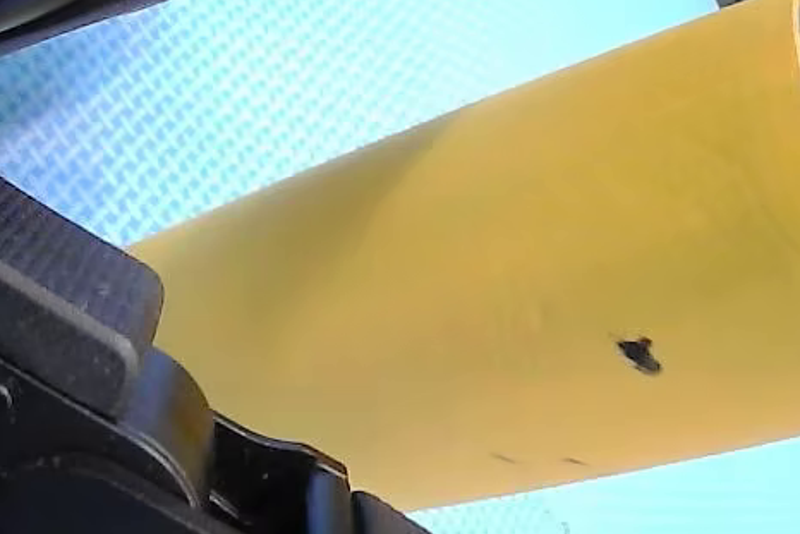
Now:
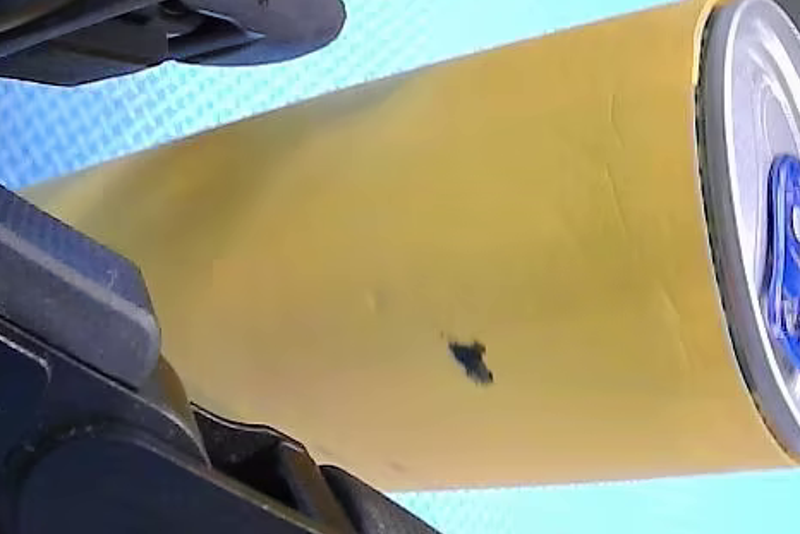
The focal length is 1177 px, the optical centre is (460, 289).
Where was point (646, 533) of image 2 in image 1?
[727, 498]
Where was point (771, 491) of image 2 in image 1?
out of view
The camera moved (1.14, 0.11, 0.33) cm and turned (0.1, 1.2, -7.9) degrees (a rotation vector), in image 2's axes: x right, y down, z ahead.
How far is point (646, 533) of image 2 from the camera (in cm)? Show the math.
Match in image 1: (727, 498)
Lens distortion: too large to triangulate
Depth ≈ 44.6 cm
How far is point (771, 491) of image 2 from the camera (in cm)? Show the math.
Match in image 1: out of view, so can't triangulate
Depth ≈ 56.6 cm
